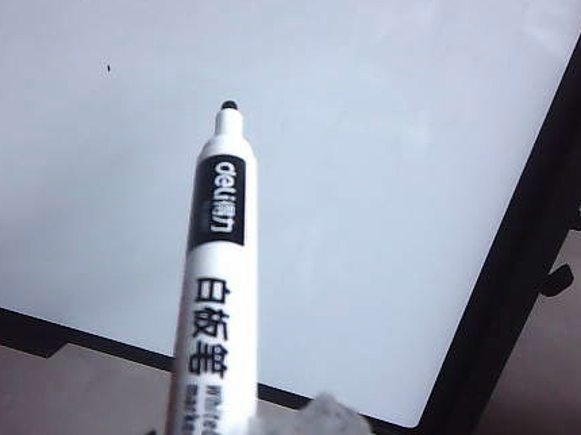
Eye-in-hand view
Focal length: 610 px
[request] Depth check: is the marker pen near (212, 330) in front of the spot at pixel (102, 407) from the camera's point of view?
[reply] Yes
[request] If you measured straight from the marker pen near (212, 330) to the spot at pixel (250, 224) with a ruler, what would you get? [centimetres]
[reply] 2.7 cm
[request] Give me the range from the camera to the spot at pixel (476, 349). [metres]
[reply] 0.460 m
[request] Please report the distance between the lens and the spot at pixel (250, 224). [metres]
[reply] 0.124 m
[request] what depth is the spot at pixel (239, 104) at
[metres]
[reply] 0.414 m
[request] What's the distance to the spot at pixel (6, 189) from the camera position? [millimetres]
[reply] 477 mm
